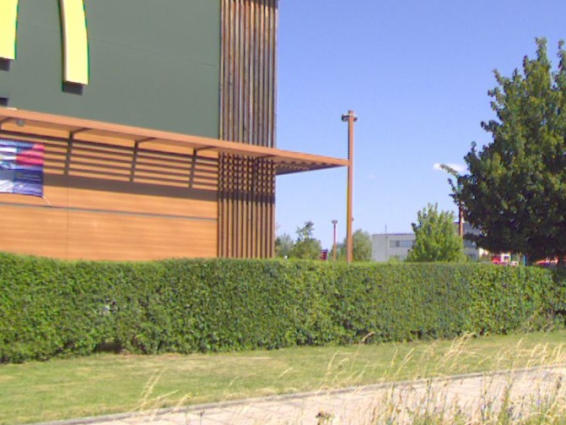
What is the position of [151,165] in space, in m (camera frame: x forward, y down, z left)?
(19.06, -0.96, 2.84)

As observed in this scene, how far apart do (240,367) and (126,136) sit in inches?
338

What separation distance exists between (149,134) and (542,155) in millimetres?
8424

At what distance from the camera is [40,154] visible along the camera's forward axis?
17.6 m

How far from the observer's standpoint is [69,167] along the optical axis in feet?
58.8

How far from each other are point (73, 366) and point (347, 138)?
47.5 feet

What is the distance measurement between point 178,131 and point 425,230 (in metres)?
26.1

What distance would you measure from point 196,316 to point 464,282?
19.4ft

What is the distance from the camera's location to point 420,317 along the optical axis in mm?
15273

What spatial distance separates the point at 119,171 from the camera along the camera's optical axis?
1860 cm

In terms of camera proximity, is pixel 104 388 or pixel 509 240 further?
pixel 509 240

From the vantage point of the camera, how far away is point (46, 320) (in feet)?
36.8

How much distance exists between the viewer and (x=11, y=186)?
17.2 meters

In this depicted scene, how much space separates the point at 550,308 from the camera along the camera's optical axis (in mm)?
18257

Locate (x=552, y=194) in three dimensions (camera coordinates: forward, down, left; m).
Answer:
(17.85, -0.38, -5.87)

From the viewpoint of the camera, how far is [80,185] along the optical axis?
18.0m

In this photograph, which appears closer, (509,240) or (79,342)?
(79,342)

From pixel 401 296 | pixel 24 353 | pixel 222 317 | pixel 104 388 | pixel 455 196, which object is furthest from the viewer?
pixel 455 196

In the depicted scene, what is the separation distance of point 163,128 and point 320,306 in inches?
276

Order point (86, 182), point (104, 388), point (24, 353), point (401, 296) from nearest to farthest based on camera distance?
point (104, 388) → point (24, 353) → point (401, 296) → point (86, 182)

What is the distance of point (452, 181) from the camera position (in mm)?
20611

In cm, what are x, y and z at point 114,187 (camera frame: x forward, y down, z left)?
(1847, -47, 355)

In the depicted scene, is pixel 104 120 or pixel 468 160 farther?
pixel 468 160
